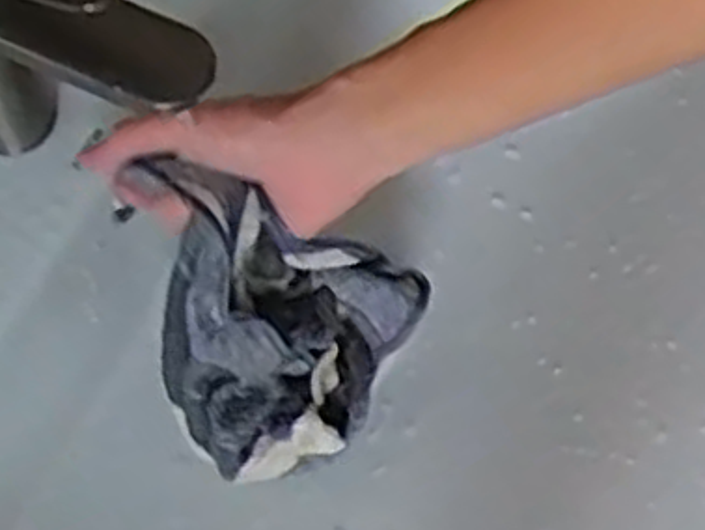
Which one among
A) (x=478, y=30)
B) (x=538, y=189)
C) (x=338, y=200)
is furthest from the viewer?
(x=538, y=189)

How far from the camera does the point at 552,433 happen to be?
0.660 m

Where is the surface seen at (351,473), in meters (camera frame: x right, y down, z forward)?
(0.000, 0.119, 0.708)

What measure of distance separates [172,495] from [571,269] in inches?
10.42

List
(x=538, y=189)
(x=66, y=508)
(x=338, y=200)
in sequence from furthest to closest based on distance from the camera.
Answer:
(x=538, y=189) > (x=66, y=508) > (x=338, y=200)

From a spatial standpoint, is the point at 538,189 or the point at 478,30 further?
the point at 538,189

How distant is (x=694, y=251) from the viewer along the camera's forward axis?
2.194 feet

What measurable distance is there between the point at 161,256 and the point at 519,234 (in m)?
0.217

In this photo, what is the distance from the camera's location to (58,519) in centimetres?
69.2

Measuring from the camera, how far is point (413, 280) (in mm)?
701

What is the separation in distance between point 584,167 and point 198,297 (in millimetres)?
272

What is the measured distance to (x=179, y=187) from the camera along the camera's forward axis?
611mm

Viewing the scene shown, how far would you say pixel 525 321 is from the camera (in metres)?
0.716

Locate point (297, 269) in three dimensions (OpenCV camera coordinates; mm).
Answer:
(-30, 3, 674)

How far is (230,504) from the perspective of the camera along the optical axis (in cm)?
71.1

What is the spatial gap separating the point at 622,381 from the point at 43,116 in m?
0.331

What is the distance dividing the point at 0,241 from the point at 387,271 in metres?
0.209

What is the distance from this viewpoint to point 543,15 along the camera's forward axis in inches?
20.36

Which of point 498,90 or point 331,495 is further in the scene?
point 331,495

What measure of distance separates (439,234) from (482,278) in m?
0.053

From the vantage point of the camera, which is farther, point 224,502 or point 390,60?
point 224,502

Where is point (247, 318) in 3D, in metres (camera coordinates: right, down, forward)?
(-0.053, 0.027, 0.630)

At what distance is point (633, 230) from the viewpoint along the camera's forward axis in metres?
0.708
